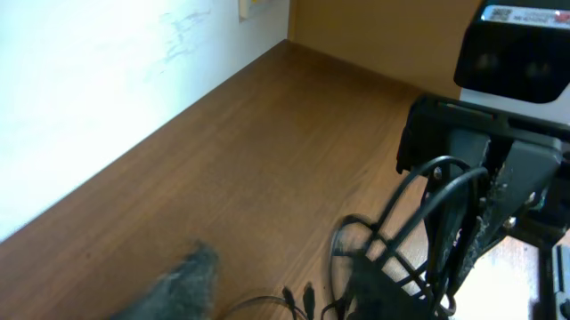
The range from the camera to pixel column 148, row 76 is 53.9 centimeters.
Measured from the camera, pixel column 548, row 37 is 10.8 centimeters away.
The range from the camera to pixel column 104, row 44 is 44.3 centimeters.
